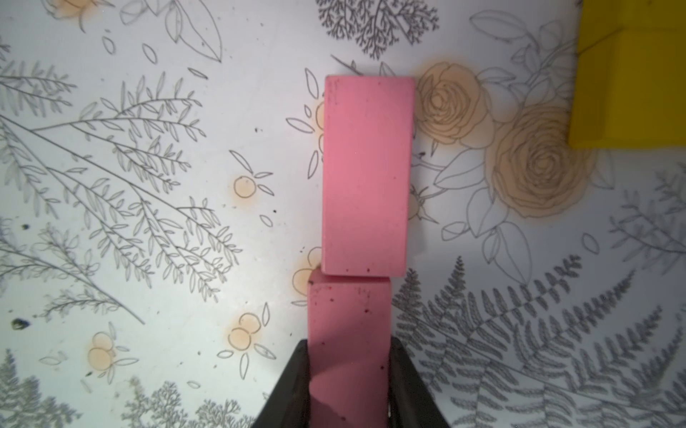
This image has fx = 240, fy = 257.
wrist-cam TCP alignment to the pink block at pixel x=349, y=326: Right 1 mm and up 20 mm
